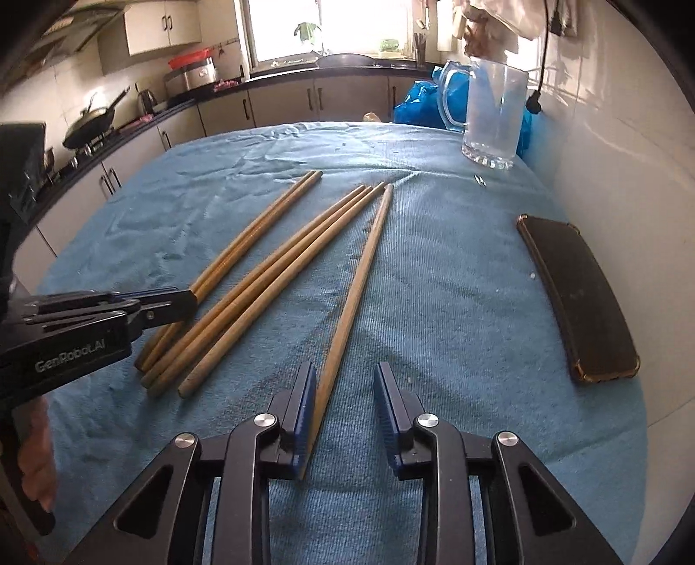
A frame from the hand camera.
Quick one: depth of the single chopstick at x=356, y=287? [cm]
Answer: Approximately 16.2 centimeters.
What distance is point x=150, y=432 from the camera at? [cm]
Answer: Approximately 10.8 centimeters.
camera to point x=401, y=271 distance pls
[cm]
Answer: Approximately 17.2 centimeters.
